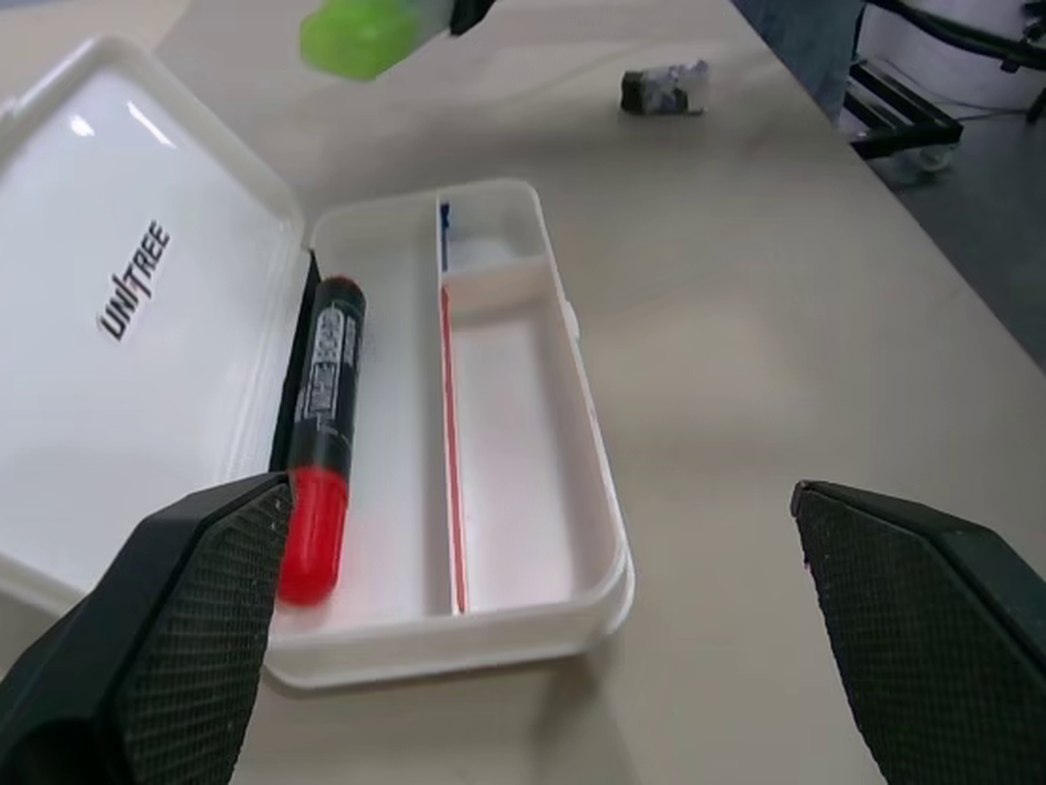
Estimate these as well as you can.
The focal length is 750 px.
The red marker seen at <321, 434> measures 1.5 centimetres across.
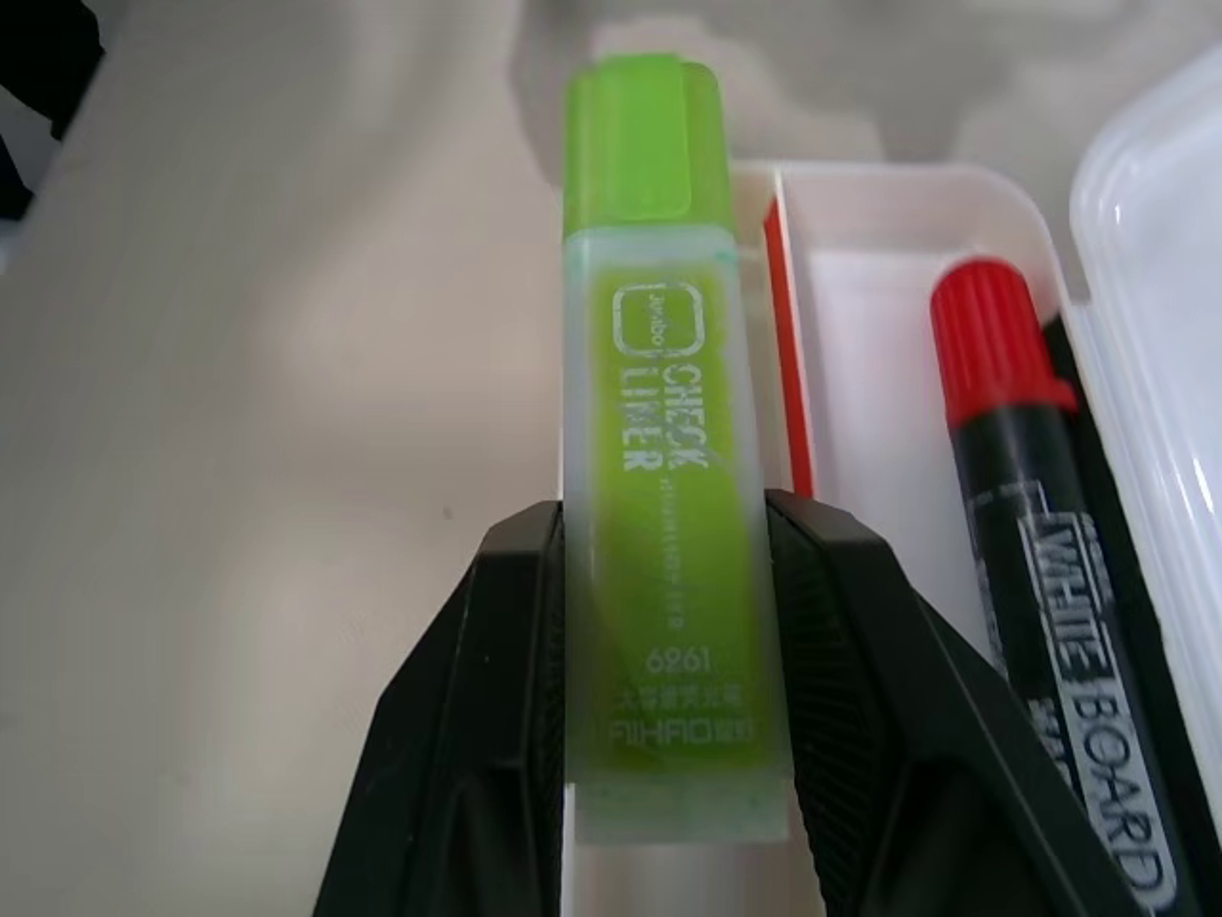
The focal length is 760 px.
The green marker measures 2.3 centimetres across.
